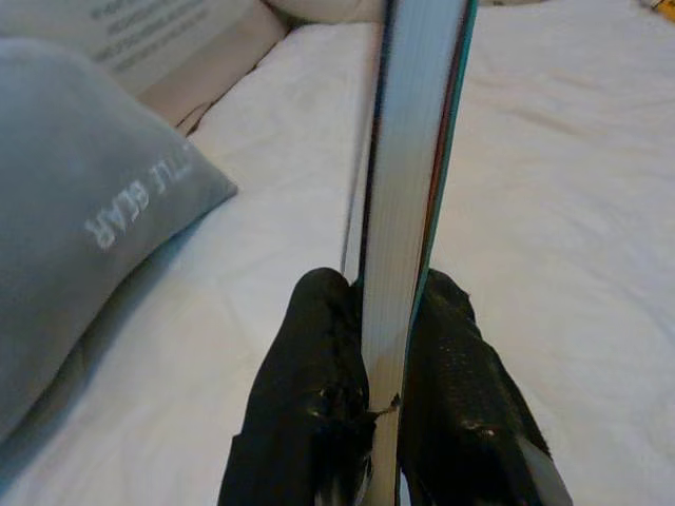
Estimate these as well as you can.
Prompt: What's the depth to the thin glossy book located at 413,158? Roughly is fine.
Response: About 62 millimetres

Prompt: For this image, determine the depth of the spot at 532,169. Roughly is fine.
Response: About 428 millimetres

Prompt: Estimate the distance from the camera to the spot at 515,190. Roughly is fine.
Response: About 406 millimetres

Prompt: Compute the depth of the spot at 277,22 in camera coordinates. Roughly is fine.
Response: About 926 millimetres

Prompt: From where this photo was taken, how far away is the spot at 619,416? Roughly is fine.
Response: About 239 millimetres

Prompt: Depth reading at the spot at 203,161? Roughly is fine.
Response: About 415 millimetres

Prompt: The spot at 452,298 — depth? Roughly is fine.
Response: About 78 millimetres

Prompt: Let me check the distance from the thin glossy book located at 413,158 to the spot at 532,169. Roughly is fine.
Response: About 415 millimetres

